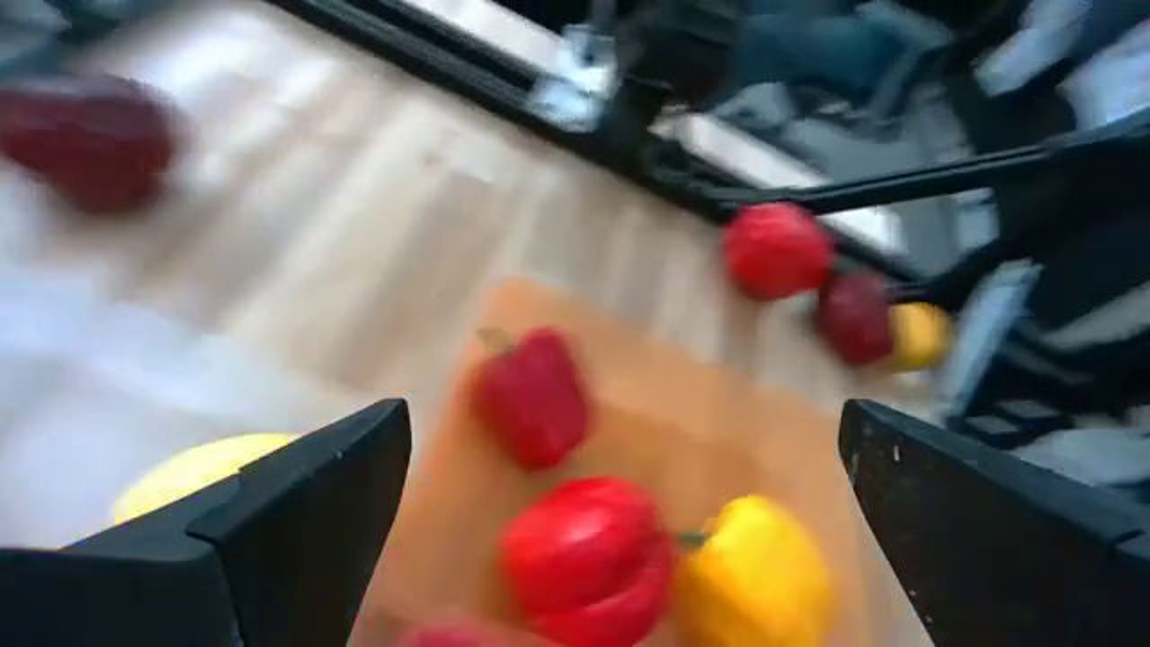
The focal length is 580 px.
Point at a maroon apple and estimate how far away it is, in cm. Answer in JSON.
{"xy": [852, 315], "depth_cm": 49.5}
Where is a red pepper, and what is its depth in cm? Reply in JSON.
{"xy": [588, 545], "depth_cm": 25.2}
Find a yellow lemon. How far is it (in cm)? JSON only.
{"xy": [205, 464], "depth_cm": 23.2}
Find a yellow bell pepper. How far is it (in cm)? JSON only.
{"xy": [751, 577], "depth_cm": 29.3}
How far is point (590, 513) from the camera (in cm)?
26.3
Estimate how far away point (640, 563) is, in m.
0.259
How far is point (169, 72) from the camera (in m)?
0.411
